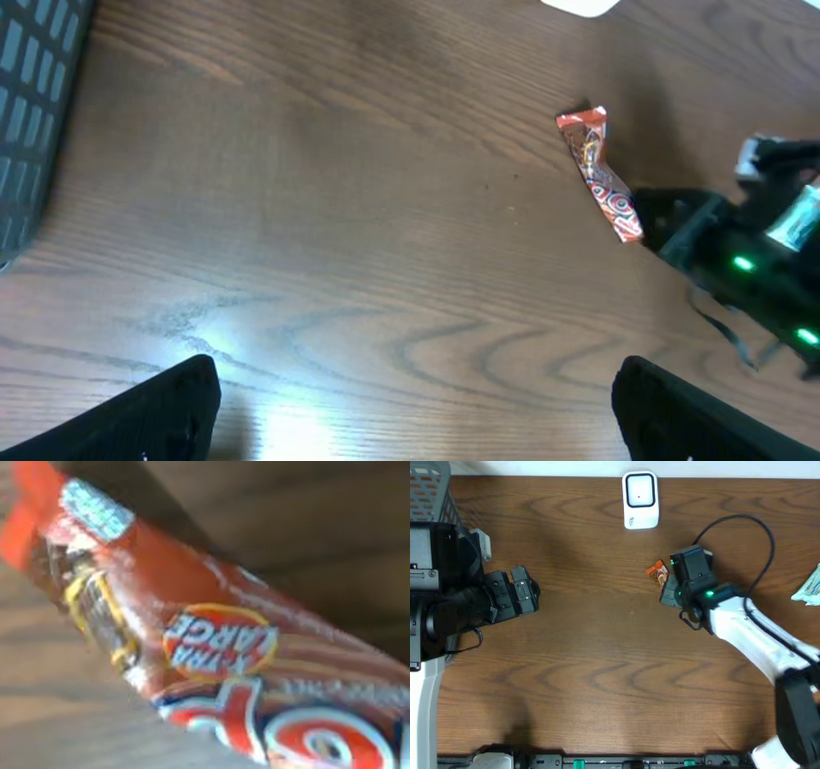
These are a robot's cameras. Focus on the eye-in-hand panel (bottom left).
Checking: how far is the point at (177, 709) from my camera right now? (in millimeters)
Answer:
147 millimeters
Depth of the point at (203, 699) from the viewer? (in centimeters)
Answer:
14.4 centimeters
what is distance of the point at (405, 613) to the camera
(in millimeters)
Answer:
157 millimeters
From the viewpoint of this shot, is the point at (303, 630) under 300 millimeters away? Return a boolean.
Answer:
true
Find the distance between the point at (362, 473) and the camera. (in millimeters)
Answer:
163 millimeters
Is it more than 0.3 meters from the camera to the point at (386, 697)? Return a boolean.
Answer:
false
